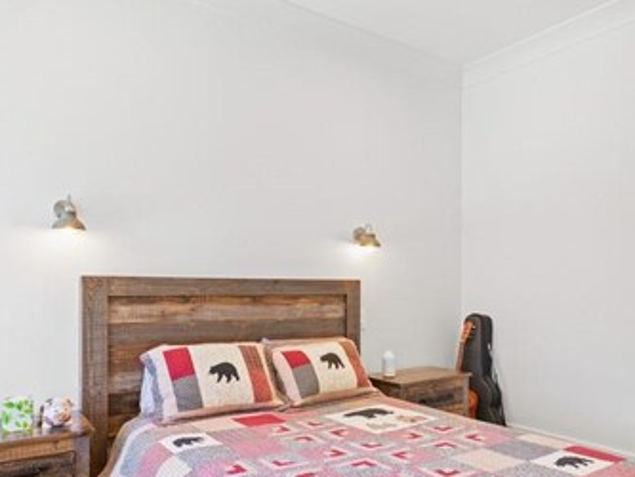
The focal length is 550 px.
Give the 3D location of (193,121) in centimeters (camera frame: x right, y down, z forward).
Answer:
(-68, -63, 315)

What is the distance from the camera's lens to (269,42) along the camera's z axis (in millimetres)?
3481

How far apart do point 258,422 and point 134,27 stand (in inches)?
83.1

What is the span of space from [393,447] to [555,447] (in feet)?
2.04

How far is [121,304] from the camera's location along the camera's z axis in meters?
2.78

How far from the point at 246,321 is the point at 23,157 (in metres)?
1.37

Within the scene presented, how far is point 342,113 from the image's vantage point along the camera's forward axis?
3751 millimetres

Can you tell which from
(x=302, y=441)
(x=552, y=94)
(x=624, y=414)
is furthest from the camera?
(x=552, y=94)

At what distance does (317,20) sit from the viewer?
3.60 metres

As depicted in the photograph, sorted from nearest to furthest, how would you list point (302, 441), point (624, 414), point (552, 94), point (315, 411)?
1. point (302, 441)
2. point (315, 411)
3. point (624, 414)
4. point (552, 94)

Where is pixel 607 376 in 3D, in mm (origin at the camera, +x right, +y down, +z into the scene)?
(1810, 867, 3318)

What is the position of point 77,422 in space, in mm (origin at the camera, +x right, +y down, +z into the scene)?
(-1036, 801, 2337)

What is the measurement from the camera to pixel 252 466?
6.05ft

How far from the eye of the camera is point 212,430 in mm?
2313

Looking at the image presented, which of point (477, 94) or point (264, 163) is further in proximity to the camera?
point (477, 94)

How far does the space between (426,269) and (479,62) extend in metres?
1.60

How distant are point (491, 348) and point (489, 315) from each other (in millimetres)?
243

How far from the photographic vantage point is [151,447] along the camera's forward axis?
2.14 metres

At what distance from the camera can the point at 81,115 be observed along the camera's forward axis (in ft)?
9.21

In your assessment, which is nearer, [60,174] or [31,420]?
[31,420]

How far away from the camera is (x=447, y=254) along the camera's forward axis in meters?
4.24

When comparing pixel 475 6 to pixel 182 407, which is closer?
pixel 182 407

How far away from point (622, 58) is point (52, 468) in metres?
3.77
